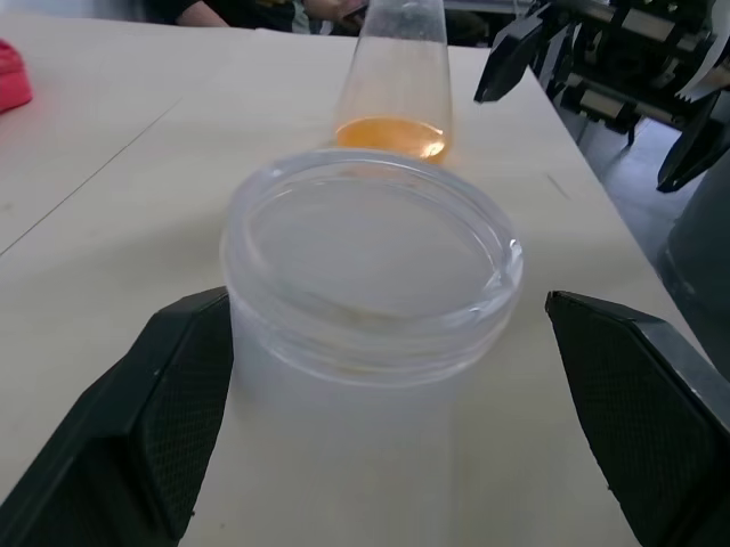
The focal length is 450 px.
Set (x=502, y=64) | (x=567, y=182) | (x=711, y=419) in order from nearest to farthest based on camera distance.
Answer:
1. (x=711, y=419)
2. (x=502, y=64)
3. (x=567, y=182)

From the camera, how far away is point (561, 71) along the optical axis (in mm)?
244

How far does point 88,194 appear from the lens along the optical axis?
338 millimetres

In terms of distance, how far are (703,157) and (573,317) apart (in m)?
0.169

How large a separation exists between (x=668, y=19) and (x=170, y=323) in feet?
0.775

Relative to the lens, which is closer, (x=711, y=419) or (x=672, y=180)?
(x=711, y=419)

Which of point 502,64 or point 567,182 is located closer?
point 502,64

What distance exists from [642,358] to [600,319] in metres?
0.013

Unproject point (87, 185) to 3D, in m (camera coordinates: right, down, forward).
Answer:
(-0.215, -0.070, 0.349)

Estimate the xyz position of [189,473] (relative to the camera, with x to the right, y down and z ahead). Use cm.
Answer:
(-2.7, 3.1, 6.9)

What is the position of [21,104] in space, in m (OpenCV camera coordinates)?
(-0.356, -0.179, 0.465)

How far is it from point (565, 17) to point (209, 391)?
0.234 meters

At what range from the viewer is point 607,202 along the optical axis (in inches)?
14.55

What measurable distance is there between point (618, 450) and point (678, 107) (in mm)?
201

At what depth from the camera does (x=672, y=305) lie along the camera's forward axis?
28.2 cm

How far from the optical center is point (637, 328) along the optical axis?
7.2cm

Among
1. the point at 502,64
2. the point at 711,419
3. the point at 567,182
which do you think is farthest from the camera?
the point at 567,182

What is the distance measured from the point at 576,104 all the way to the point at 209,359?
24.7cm

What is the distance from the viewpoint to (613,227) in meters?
0.344

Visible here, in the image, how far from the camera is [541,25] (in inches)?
8.18

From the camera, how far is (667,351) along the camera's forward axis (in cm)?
6.7

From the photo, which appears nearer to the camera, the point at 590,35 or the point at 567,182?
the point at 590,35

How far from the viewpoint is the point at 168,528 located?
6.5cm
